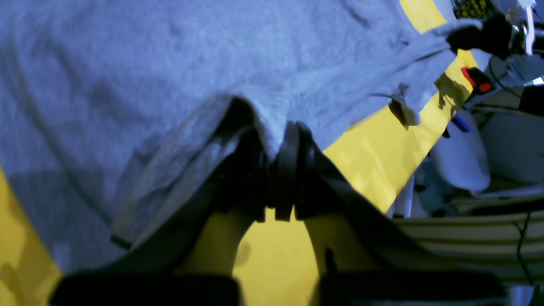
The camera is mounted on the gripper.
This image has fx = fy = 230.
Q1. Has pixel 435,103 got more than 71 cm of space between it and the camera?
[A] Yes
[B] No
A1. B

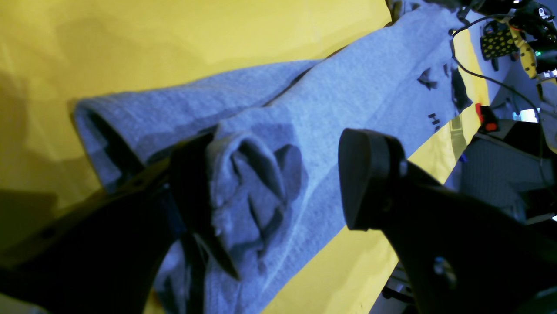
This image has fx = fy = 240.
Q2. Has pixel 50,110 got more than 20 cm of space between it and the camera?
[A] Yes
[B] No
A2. B

